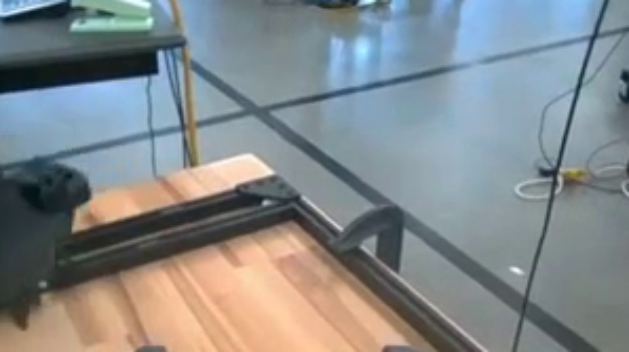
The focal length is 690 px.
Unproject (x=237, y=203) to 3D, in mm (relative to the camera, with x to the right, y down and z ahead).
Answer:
(-96, 34, 837)

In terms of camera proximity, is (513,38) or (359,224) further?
(513,38)

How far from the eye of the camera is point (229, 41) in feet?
13.68

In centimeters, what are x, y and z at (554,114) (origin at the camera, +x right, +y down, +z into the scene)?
(106.1, -26.3, 330.7)

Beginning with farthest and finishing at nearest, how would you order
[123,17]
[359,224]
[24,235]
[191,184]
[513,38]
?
[513,38] > [123,17] > [191,184] > [359,224] > [24,235]

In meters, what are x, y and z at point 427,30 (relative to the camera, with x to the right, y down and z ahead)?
(0.654, -0.861, 4.361)

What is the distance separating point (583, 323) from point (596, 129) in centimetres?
139.0

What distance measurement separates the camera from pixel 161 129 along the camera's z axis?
9.754ft

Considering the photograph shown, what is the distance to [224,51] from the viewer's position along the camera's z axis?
4018 millimetres

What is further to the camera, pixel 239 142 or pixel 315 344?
pixel 239 142

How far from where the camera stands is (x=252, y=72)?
371.2cm

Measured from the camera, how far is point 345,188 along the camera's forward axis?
8.669 ft

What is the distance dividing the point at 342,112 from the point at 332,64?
0.64 meters

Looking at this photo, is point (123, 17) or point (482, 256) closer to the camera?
point (123, 17)

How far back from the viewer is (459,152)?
294.4 centimetres

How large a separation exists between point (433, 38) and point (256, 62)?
1077 millimetres

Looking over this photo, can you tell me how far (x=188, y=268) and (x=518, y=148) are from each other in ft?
8.08

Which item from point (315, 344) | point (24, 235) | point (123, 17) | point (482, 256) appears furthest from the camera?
point (482, 256)

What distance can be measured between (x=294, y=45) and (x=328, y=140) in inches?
49.40

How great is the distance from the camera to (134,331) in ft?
2.11

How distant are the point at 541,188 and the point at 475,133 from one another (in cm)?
49.5

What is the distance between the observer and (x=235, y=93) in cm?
344.5

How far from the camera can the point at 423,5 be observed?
4.80m
